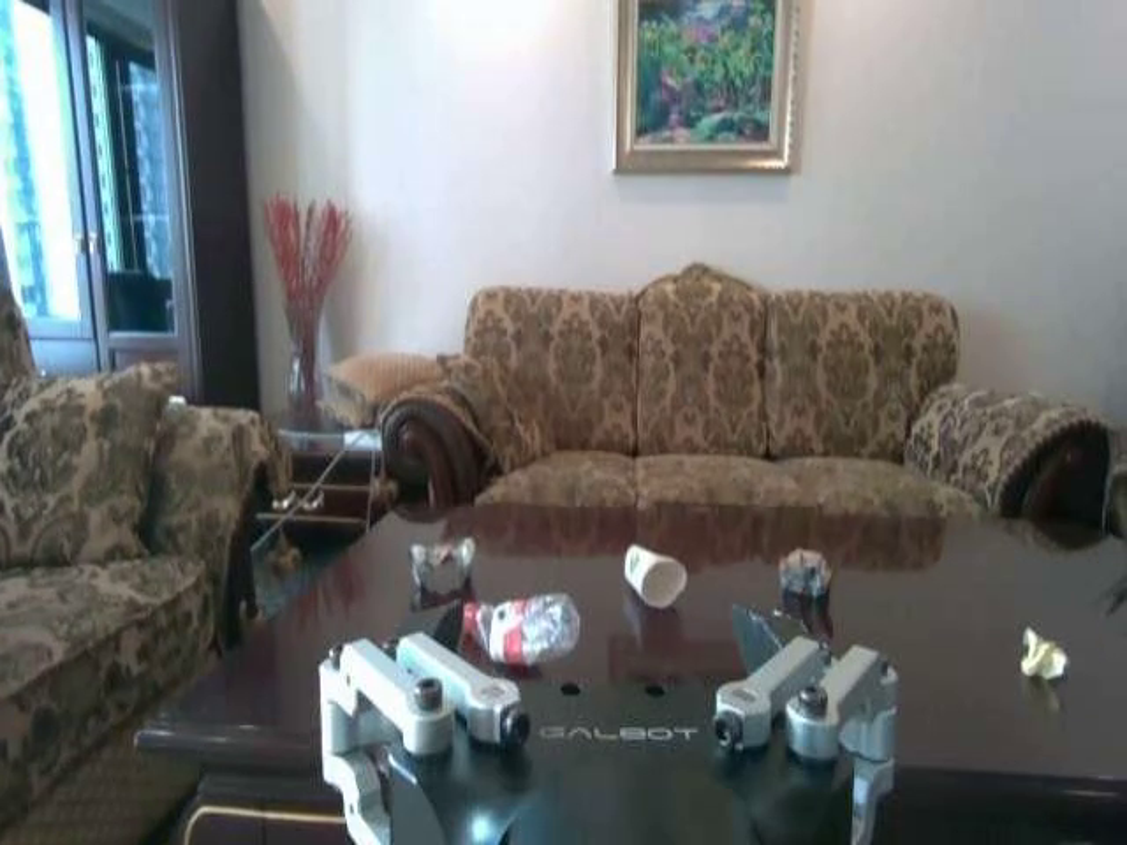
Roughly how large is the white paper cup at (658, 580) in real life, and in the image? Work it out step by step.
Real size ≈ 9.8 cm
Edge pixels: (626, 568), (682, 590)
Apparent size = √((682 − 626)² + (590 − 568)²) = 60 px
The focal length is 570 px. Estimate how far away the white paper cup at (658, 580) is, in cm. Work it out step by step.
Depth = focal length × real size / apparent size = 570 × 9.8 / 60 = 93.1 cm
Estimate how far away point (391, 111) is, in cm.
268.8
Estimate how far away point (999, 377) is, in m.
2.554
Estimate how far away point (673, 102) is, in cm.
257.1
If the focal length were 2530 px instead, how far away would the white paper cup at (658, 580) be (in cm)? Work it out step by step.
Depth = focal length × real size / apparent size = 2530 × 9.8 / 60 = 413.2 cm
